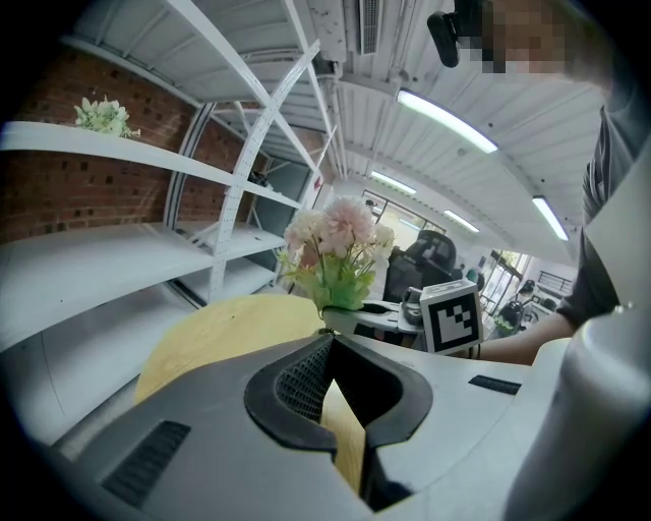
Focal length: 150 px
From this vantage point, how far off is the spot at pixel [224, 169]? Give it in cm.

About 111.2 cm.

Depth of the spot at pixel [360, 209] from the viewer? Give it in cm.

About 17.3 cm.

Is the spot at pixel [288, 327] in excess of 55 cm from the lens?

No.

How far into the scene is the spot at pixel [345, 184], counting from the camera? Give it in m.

About 4.632 m.

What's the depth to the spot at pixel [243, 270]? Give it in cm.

About 152.2 cm.

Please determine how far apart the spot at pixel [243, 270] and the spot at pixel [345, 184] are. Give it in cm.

About 424.2 cm.

